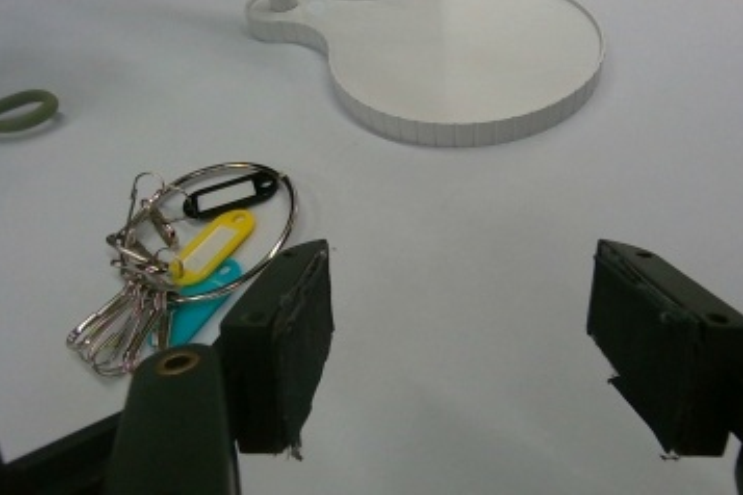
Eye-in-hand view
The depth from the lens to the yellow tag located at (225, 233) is 214 mm.
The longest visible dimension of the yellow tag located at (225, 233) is 47 mm.
